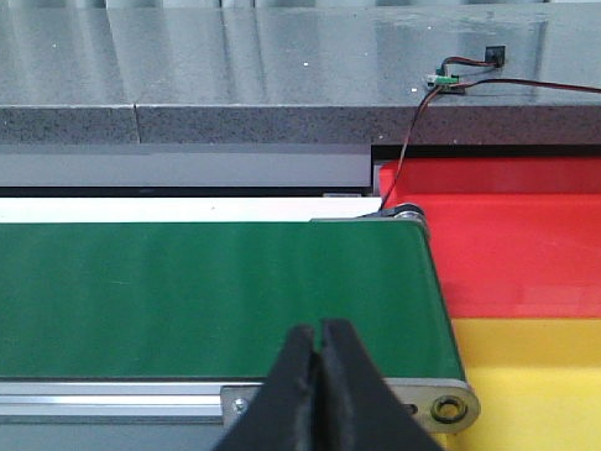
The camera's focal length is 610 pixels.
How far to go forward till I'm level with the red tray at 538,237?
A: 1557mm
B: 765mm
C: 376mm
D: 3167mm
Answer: C
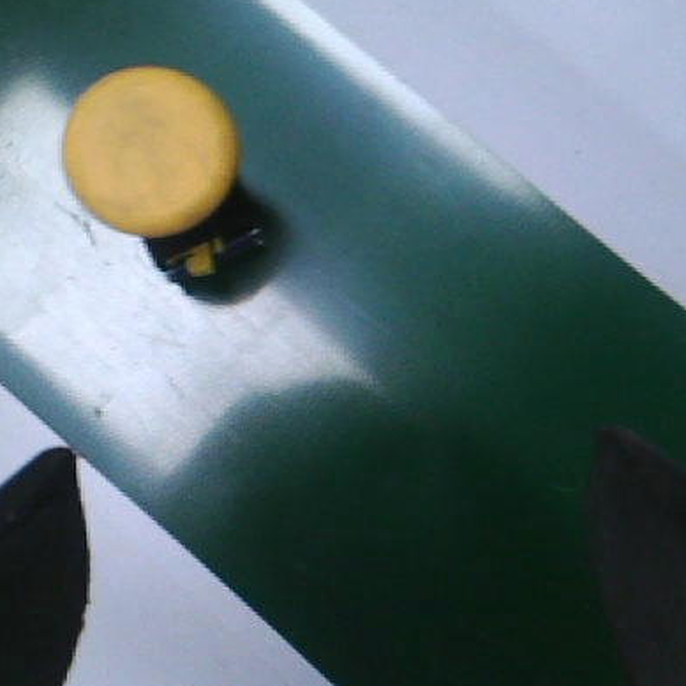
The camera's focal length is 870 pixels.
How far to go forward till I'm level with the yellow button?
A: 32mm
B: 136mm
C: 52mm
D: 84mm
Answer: D
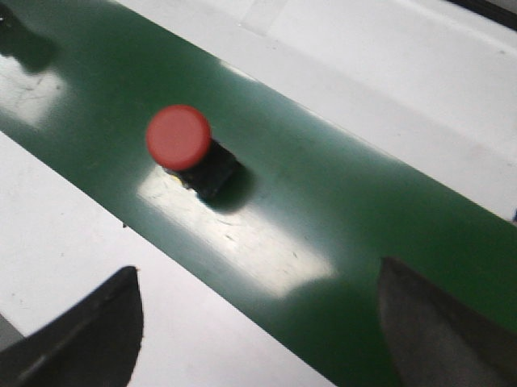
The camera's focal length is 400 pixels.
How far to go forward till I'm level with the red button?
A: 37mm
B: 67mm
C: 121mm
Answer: C
